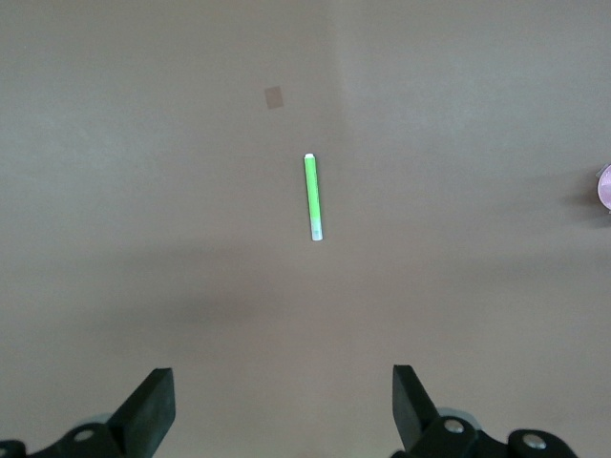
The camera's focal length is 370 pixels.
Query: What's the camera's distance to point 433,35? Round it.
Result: 21 inches.
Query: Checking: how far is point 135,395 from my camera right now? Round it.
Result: 5 inches.
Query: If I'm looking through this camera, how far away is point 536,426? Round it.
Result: 25 inches.
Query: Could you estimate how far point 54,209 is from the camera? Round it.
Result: 23 inches.
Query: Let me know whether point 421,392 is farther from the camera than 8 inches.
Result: Nope.
